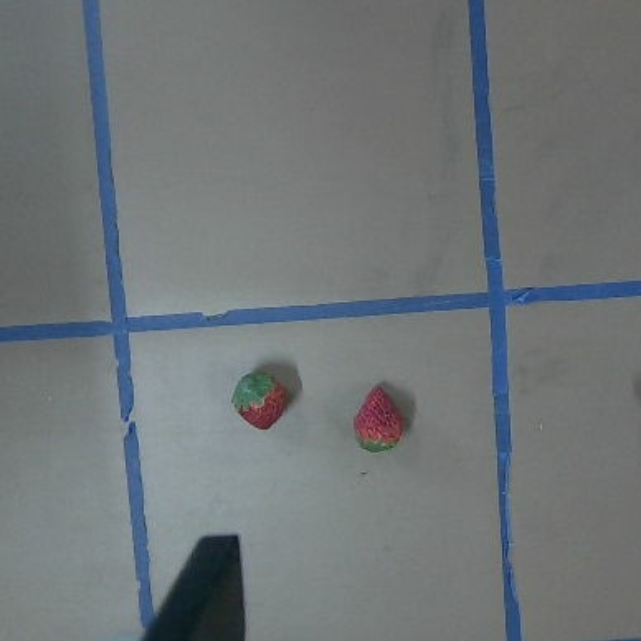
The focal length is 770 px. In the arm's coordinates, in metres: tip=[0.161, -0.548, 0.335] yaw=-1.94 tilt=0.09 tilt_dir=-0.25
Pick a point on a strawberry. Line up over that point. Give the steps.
Strawberry: at (379, 420)
Going straight down, the gripper lands at: (443, 357)
Error right in the picture ≈ -0.041 m
Error up in the picture ≈ -0.035 m
Picture right, in the arm's axes = (cos(yaw), sin(yaw)) = (cos(-1.94), sin(-1.94)) = (-0.361, -0.933)
Picture up, in the arm's axes = (-sin(yaw), cos(yaw)) = (0.933, -0.361)
Move = error right × picture right + error up × picture up = -0.041 × (-0.361, -0.933) + (-0.035) × (0.933, -0.361) = (-0.018, 0.051) m
New position = tip + move = (0.161, -0.548) + (-0.018, 0.051) = (0.143, -0.497) m
Length of the move = √((-0.018)² + 0.051²) = 0.054 m
Lined up to begin with (within 0.02 m)? 0.054 ≥ 0.02, so no
